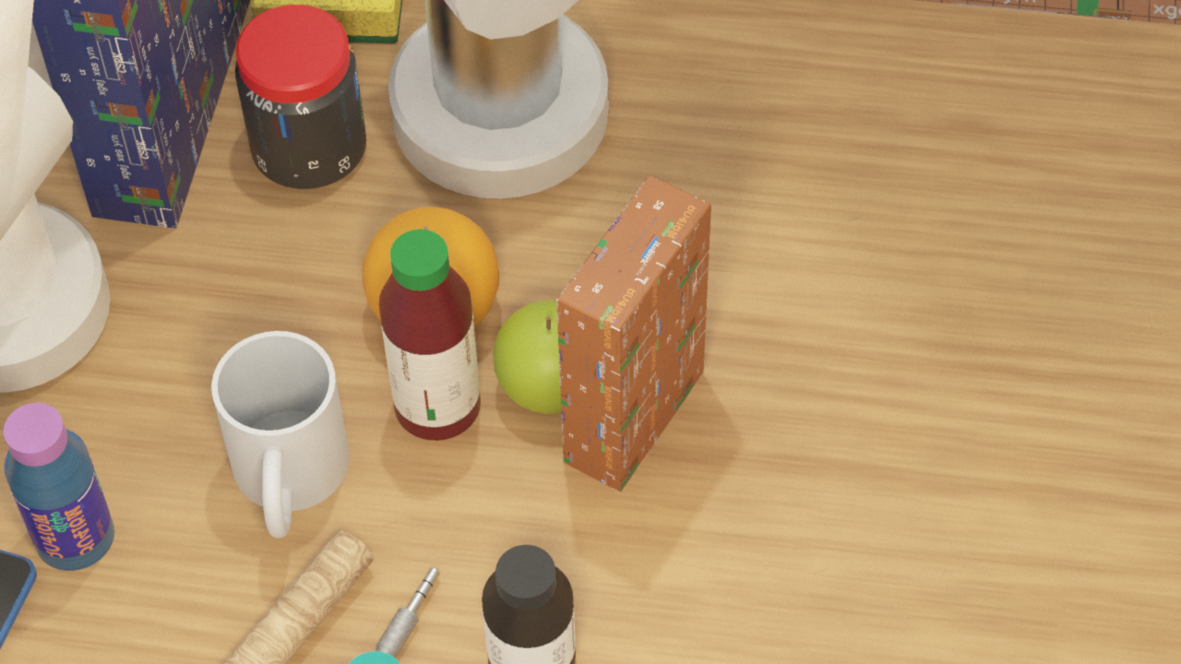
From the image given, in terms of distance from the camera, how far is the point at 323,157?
57.82 inches

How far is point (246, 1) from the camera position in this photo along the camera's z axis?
157.0 cm

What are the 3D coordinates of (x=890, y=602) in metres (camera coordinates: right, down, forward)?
(0.161, 0.145, 1.341)

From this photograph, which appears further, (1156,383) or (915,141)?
(915,141)

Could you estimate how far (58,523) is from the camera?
131.4 cm

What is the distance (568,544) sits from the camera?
1363 mm

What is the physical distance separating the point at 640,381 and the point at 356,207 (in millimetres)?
259

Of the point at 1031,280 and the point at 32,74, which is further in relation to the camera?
the point at 1031,280

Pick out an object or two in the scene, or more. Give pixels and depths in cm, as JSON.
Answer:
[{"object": "mug", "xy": [280, 399], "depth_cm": 139.6}]

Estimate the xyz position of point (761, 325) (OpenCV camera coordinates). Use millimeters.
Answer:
(98, -4, 1440)

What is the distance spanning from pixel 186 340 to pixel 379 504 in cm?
15.9

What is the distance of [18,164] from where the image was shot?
1310mm

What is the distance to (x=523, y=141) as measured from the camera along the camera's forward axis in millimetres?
1471

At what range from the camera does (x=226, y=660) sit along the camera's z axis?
51.42 inches

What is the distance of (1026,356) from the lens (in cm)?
142.6

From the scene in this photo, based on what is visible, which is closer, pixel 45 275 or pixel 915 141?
pixel 45 275

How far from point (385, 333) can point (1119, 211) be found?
0.453 m

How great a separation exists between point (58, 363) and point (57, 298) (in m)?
0.037
